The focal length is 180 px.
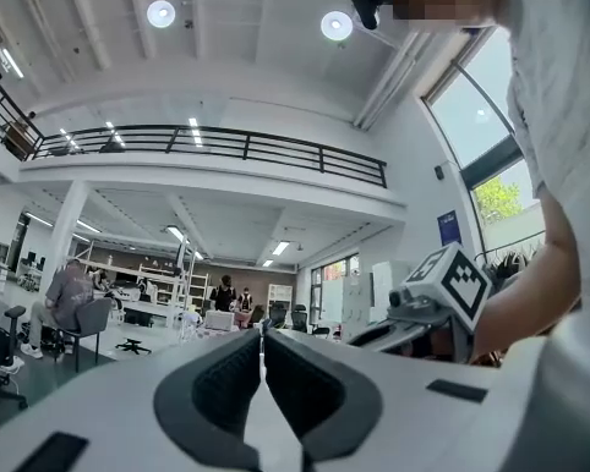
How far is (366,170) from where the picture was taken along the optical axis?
3397mm

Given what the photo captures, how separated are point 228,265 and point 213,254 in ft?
2.273

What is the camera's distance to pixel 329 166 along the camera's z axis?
316.5 centimetres

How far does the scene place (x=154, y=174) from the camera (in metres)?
2.018

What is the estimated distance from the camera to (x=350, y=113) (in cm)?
376.2

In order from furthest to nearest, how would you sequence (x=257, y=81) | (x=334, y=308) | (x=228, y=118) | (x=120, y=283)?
(x=334, y=308)
(x=257, y=81)
(x=228, y=118)
(x=120, y=283)

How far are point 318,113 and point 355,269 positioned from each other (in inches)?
149.05

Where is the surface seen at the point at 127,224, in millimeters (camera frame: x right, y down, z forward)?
(-4406, -339, 3707)

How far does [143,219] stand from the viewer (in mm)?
3713

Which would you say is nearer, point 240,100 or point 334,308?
point 240,100

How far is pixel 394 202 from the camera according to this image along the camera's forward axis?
9.583 feet

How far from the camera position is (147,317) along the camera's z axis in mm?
2193

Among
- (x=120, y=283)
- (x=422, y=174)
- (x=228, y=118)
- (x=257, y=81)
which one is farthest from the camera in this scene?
(x=257, y=81)

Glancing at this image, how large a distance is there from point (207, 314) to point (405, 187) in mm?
3792

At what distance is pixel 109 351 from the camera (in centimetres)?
159.3

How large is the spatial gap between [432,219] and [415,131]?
5.127ft

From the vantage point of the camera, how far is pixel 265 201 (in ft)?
8.202

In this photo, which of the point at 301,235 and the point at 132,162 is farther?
the point at 301,235

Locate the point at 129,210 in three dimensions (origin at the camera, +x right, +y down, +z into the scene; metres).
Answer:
(-3.880, -0.630, 3.293)

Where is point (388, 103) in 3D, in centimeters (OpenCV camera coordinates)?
(208.0, -278.4, 334.8)

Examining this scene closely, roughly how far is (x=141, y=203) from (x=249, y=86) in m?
3.471

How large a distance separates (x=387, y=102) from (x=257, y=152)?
2.781 meters

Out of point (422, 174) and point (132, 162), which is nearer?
point (132, 162)
